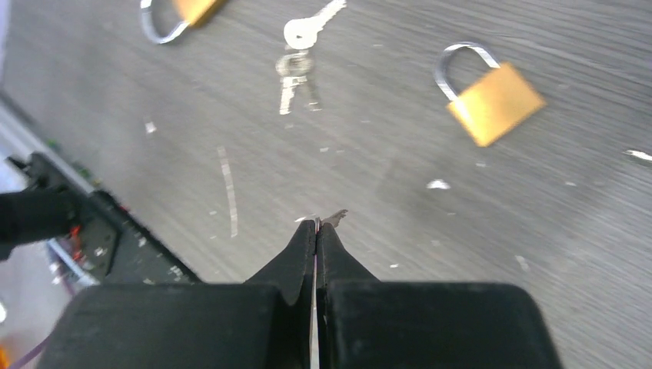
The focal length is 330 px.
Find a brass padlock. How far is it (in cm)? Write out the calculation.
Pixel: (501, 100)
Edges: (449, 47), (514, 127)
Apparent span = sqrt((514 - 449)**2 + (127 - 47)**2) = 103 px
True span ~ 5.9 cm
Distance = focal length * true span / apparent span = 330 * 5.9 / 103 = 18.9 cm
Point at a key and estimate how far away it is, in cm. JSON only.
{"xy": [302, 30], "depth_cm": 23.7}
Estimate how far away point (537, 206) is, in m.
0.183
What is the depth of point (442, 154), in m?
0.204
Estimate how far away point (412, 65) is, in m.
0.205
